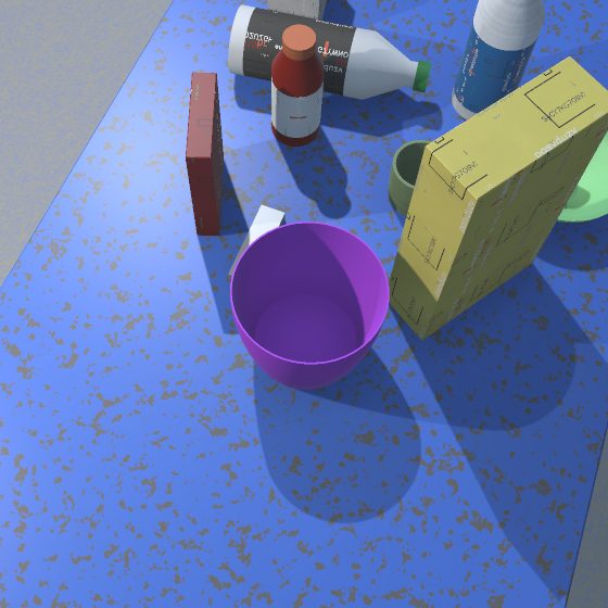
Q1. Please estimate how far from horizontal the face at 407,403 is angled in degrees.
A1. 0

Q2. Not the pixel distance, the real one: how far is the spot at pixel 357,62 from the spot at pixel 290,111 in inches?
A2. 3

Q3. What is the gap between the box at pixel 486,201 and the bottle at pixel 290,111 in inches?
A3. 7

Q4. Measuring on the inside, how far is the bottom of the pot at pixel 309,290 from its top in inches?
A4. 4

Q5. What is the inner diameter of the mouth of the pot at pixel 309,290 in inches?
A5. 5

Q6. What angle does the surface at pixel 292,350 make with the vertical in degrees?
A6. 90

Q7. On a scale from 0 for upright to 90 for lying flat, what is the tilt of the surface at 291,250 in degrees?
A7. 7

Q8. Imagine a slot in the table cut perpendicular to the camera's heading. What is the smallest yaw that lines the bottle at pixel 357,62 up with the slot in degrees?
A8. 13

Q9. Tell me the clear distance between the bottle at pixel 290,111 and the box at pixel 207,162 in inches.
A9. 2

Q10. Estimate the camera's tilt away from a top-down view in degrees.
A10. 26

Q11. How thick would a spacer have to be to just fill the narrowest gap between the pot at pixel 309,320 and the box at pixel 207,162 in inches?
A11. 3

